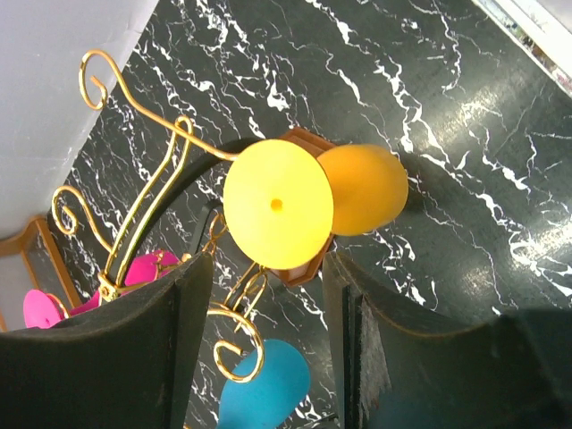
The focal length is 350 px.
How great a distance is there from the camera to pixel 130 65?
643 millimetres

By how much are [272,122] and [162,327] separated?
0.449m

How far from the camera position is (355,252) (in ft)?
1.539

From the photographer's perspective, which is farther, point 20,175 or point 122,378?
point 20,175

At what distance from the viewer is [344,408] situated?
11.3 centimetres

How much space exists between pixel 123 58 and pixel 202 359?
581 millimetres

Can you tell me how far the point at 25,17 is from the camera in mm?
518

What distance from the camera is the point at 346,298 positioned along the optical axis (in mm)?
108

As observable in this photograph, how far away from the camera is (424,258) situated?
424 millimetres

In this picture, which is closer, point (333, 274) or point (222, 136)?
point (333, 274)

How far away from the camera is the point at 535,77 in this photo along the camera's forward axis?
0.343 metres

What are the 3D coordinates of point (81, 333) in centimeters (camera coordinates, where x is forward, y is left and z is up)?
(6.2, 3.7, -2.1)

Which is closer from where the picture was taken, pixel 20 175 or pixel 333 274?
pixel 333 274

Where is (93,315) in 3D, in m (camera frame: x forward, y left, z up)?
(0.081, 0.045, -0.023)

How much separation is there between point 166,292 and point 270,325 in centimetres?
49.2

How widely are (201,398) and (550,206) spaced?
65.2 cm

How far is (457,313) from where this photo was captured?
0.415 m
